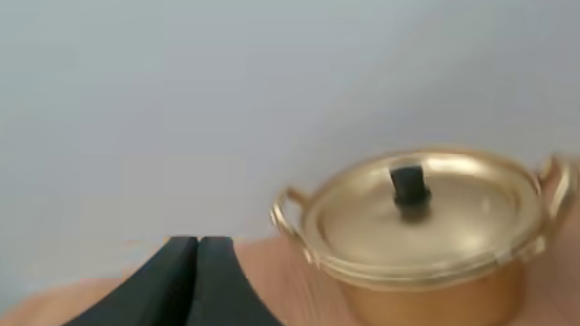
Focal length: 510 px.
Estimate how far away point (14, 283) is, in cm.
56.0
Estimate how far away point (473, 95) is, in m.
0.480
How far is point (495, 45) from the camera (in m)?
0.464
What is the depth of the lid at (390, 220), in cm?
34.0
